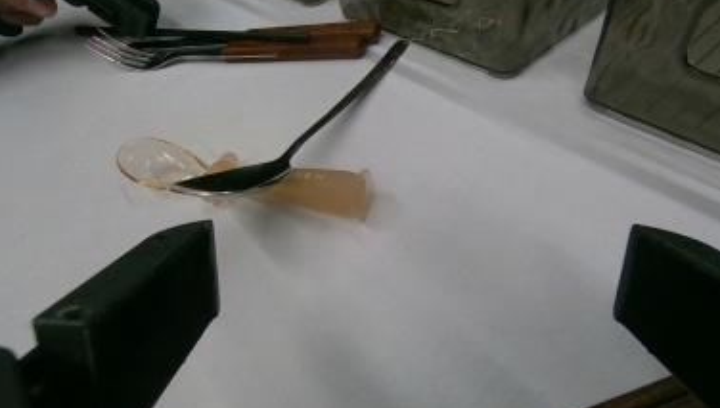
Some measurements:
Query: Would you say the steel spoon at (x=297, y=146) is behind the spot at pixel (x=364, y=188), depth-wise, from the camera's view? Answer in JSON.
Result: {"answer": true}
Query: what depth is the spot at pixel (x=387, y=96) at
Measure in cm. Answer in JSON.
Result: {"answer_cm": 23.0}
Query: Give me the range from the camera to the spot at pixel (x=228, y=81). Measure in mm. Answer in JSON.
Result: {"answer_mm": 270}
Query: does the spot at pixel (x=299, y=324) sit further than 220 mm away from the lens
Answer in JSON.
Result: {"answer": false}
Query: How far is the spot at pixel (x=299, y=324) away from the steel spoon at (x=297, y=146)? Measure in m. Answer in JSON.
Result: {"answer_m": 0.091}
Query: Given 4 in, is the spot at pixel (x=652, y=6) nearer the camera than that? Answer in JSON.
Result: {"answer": false}
